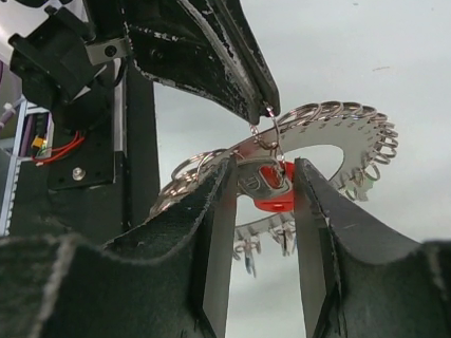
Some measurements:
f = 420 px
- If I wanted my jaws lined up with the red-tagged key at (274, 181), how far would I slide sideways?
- right by 0.4 centimeters
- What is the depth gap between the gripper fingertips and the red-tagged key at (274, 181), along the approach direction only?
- 1.3 centimeters
